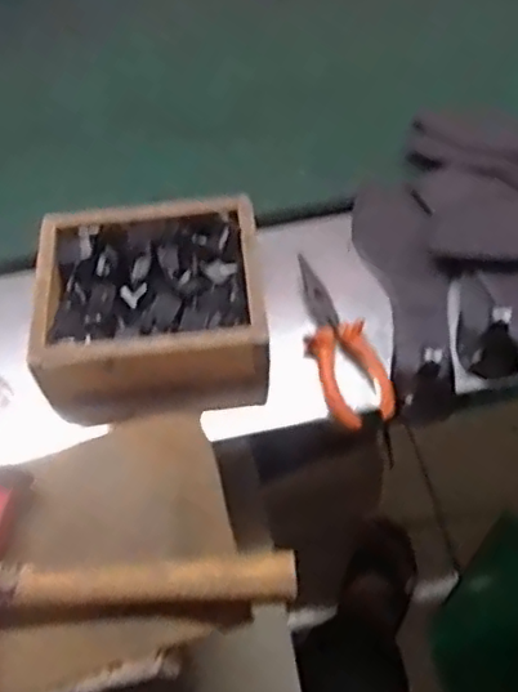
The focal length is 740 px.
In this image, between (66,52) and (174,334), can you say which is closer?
(174,334)

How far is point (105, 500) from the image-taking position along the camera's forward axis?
0.526 metres

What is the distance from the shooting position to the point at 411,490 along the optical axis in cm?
133.2

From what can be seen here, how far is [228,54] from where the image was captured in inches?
42.17

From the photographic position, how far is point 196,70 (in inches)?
42.03

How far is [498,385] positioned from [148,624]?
31.1 centimetres

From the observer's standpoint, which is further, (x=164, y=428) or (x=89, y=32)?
(x=89, y=32)

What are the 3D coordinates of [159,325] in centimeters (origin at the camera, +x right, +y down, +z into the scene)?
(-7.7, -1.8, 56.8)

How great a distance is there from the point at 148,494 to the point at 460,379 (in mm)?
257

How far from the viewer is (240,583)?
1.563 ft

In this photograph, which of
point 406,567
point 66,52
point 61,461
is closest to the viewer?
point 61,461

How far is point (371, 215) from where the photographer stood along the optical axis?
682 mm

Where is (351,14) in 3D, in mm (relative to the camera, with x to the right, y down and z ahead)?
(139, -499, 1066)

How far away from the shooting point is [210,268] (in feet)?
1.948

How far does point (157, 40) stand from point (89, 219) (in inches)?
20.96

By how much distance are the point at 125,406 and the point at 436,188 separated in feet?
1.138

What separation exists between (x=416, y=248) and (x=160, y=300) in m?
0.238

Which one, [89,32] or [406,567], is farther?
[406,567]

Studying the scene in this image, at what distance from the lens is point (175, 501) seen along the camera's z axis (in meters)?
0.530

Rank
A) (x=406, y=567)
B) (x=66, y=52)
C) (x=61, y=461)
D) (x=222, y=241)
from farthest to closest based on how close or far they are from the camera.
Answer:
(x=406, y=567) → (x=66, y=52) → (x=222, y=241) → (x=61, y=461)

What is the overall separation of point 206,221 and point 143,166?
0.515 metres

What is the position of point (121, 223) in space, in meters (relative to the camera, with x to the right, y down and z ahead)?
(-0.116, -0.105, 0.615)

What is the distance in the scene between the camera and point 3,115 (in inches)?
38.09
